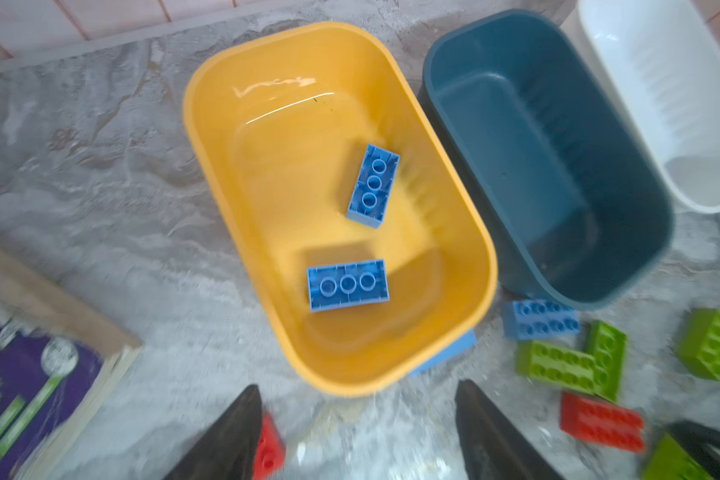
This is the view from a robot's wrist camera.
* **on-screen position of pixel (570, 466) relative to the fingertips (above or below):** below
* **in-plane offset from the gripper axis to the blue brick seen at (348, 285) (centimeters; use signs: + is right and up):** -0.6, -4.7
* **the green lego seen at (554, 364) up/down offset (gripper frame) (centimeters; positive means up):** -11.9
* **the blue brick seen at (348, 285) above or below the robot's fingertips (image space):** above
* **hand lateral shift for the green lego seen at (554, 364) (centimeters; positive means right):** +17.7
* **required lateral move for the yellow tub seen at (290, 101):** left
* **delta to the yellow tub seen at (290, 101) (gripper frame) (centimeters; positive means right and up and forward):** -6.2, +7.7, +23.4
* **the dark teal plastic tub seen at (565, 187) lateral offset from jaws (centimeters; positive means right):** +23.0
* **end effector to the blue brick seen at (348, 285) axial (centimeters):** 12.6
